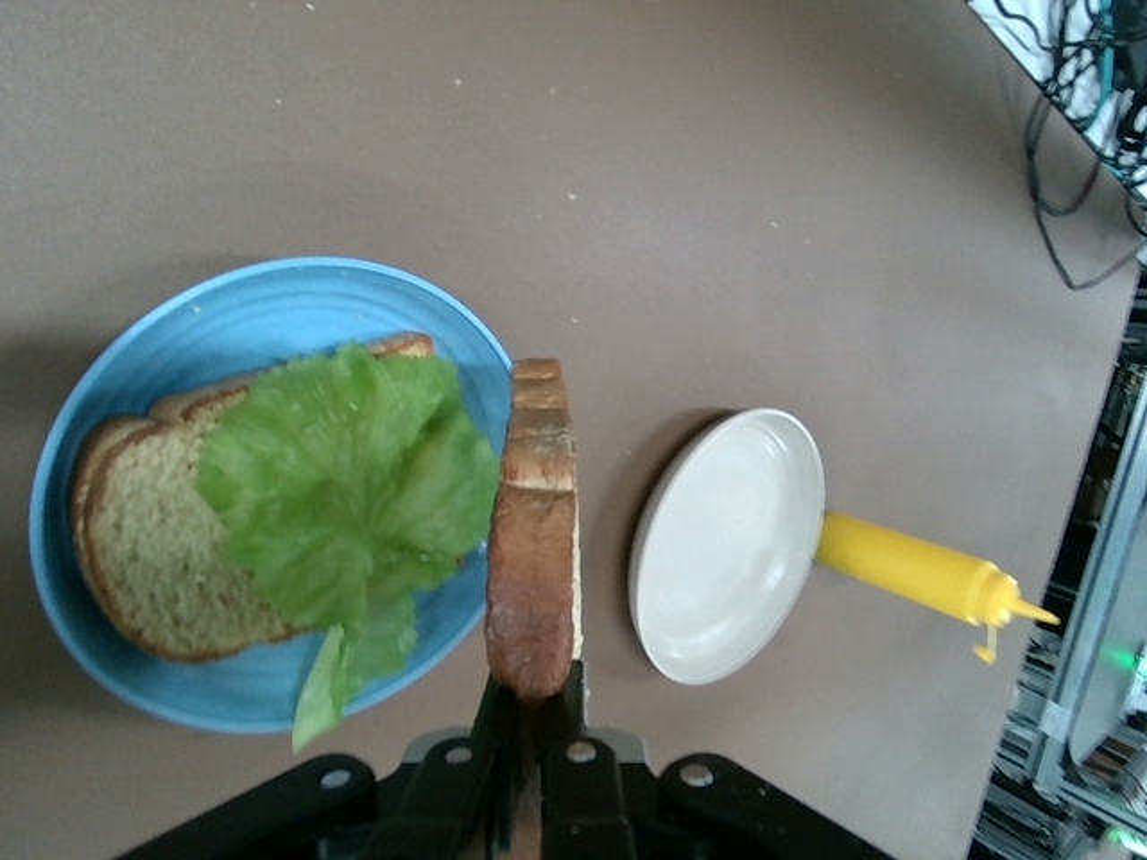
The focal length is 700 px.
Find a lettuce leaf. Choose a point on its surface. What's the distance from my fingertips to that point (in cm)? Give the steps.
Where the fingertips would meet: at (535, 700), depth ≈ 16.4 cm
Lettuce leaf: at (348, 479), depth ≈ 27.9 cm
Ahead = object depth - fingertip depth = 27.9 - 16.4 = 11.5 cm
Right of the fingertips ≈ -8.2 cm
Down from the fingertips ≈ -4.6 cm
Distance = √(ahead² + right² + down²) = √(11.5² + (-8.2)² + (-4.6)²) = 14.9 cm
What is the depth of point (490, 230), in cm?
34.0
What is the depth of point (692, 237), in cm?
43.3
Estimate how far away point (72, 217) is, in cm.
23.5
